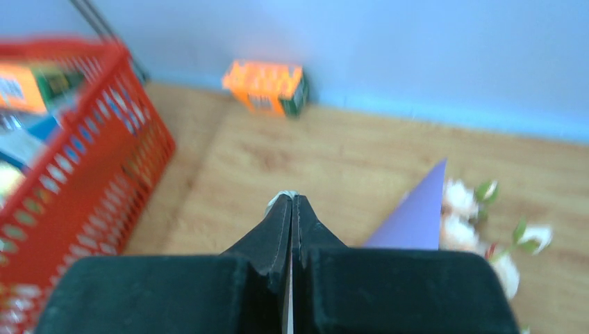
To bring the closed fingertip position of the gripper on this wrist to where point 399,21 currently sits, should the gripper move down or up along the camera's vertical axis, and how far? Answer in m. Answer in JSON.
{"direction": "up", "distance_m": 0.236}

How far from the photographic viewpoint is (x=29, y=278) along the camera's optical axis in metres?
0.374

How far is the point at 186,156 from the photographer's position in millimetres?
622

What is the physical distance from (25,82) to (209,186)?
0.332m

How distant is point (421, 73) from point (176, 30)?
0.504 metres

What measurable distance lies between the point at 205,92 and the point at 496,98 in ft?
1.970

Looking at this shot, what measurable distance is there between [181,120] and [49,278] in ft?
1.280

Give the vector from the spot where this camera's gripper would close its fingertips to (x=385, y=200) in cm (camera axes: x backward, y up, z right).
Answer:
(-34.1, -3.9, 16.1)

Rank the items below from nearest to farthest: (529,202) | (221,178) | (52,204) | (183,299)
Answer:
1. (183,299)
2. (52,204)
3. (529,202)
4. (221,178)

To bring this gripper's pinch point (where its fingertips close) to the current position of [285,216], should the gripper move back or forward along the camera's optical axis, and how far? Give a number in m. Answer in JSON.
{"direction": "back", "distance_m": 0.040}

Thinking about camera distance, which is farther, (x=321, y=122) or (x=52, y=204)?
(x=321, y=122)

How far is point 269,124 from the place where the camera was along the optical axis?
0.626 m

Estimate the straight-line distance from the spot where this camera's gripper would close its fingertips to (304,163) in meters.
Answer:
0.410

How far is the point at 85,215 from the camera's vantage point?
0.438 meters

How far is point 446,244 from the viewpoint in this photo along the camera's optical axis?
0.399 metres

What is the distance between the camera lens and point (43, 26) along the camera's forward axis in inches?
23.71

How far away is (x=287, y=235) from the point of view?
0.093 meters

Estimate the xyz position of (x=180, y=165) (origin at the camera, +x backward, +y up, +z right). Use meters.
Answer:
(-0.615, 0.000, -0.230)

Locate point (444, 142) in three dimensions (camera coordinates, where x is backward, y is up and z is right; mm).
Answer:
(-524, 40, 269)

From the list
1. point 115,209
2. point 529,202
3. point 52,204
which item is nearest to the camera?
point 52,204

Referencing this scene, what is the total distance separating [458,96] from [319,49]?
261 millimetres

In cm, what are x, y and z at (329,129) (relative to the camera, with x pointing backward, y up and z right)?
(-58.8, 7.0, 7.5)

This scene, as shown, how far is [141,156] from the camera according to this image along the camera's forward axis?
1.754 feet

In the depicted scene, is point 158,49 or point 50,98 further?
point 158,49

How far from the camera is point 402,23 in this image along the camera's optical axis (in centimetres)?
44.8

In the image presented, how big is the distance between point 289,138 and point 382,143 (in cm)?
17.9

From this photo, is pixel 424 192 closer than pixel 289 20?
Yes
